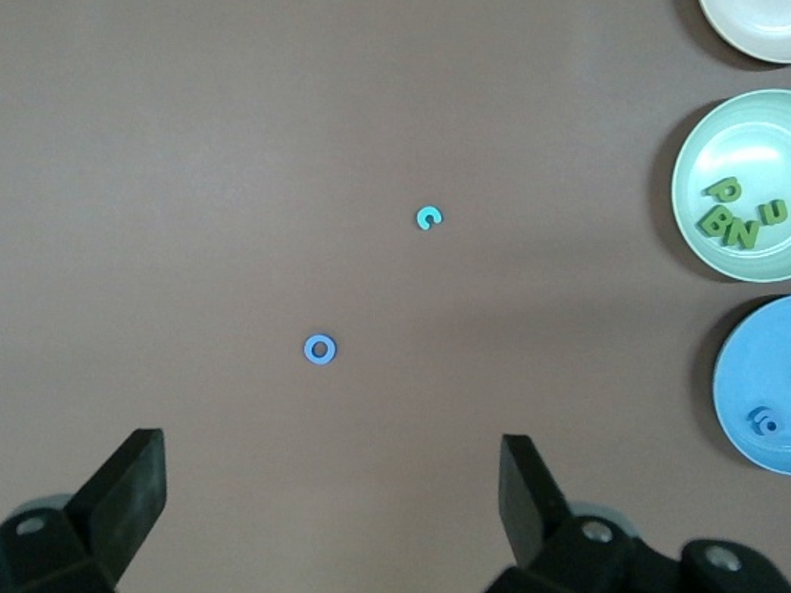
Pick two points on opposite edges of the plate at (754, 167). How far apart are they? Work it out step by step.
Real size ≈ 19.5 cm
Edges: (753, 91), (753, 280)
Size in pixels = 280 - 91 = 189 px
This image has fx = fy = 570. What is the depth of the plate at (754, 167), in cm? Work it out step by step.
Depth = focal length * real size / size in pixels = 570 * 19.5 / 189 = 58.8 cm
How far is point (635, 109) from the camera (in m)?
0.60
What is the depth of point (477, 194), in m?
0.61
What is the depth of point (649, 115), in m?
0.60
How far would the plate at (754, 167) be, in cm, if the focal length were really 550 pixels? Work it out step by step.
Depth = focal length * real size / size in pixels = 550 * 19.5 / 189 = 56.7 cm
